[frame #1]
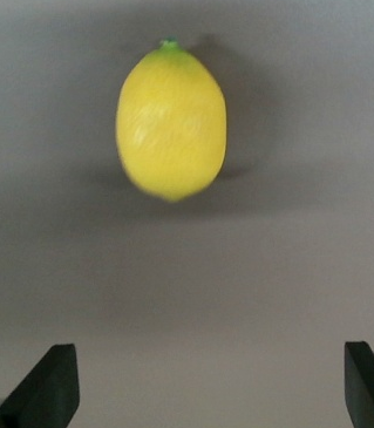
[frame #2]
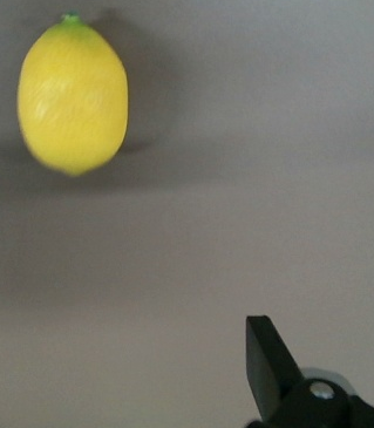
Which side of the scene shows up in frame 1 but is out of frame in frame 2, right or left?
Left
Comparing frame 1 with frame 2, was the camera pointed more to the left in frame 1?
Yes
